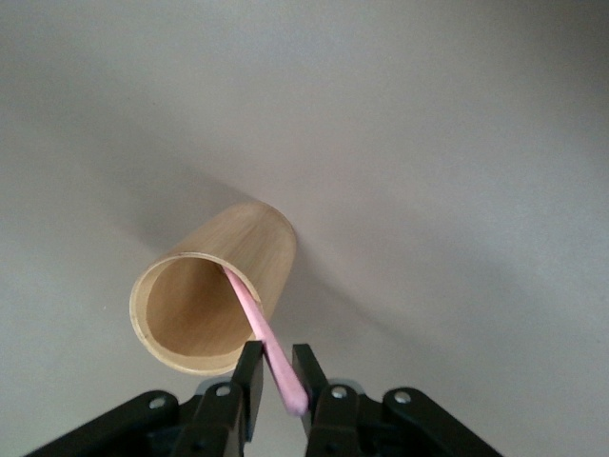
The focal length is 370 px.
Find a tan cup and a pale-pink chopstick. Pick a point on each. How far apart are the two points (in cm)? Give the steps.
Tan cup: pixel (188, 319), depth ≈ 25.5 cm
Pale-pink chopstick: pixel (290, 389), depth ≈ 12.4 cm
Gap across the image ≈ 7.7 cm
Depth gap = 25.5 − 12.4 = 13.1 cm
Distance = √(gap across the image² + depth gap²) = √(7.7² + 13.1²) = 15.2 cm
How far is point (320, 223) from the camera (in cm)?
31.3
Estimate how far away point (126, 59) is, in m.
0.293
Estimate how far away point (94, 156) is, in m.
0.321
